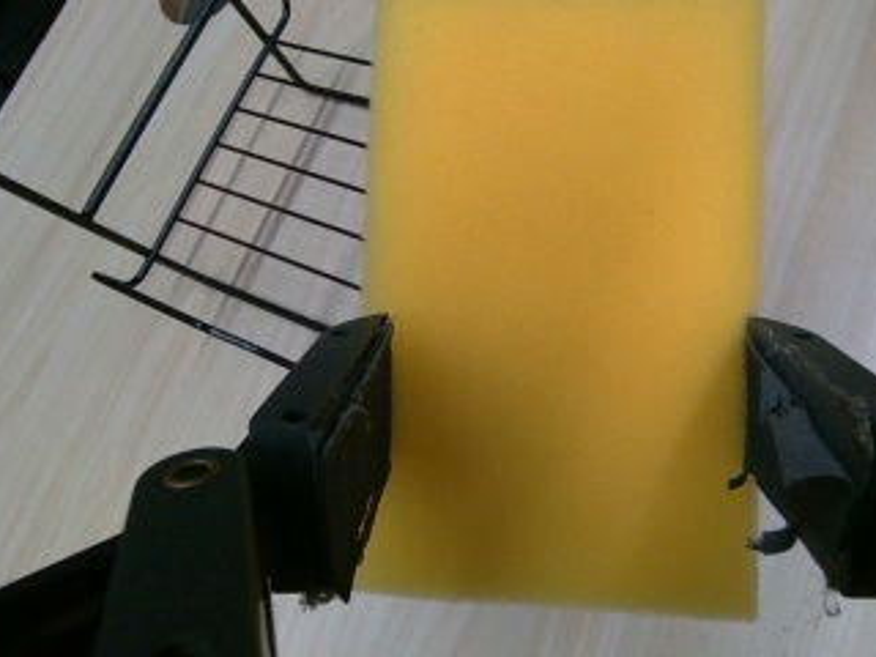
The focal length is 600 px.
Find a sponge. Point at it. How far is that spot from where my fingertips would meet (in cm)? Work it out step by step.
Where the fingertips would meet: pixel (562, 368), depth ≈ 11.4 cm
Sponge: pixel (562, 275), depth ≈ 9.7 cm
Ahead = object depth - fingertip depth = 9.7 - 11.4 = -1.7 cm
Right of the fingertips ≈ -0.1 cm
Down from the fingertips ≈ -1.6 cm
Distance = sqrt(ahead^2 + right^2 + down^2) = sqrt((-1.7)^2 + (-0.1)^2 + (-1.6)^2) = 2.3 cm
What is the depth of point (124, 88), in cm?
31.7
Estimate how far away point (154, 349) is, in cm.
26.8
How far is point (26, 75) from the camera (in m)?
0.335
